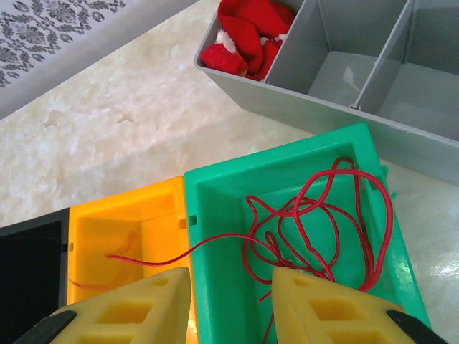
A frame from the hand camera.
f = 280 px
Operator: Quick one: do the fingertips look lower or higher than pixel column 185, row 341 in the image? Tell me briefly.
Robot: The fingertips are higher in the image.
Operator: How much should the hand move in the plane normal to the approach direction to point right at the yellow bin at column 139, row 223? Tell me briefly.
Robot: You'd move 3.8 inches to the left and 4.1 inches down.
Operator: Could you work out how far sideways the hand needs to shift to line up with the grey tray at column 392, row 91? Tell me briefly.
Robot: Around 5.0 inches to the right.
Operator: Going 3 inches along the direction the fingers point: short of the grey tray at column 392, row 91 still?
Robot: Yes.
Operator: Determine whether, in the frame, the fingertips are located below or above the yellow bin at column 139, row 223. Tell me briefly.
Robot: The fingertips appear below the yellow bin at column 139, row 223 in the frame.
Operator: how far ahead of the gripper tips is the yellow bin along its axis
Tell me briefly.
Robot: I'd say 7.1 inches.
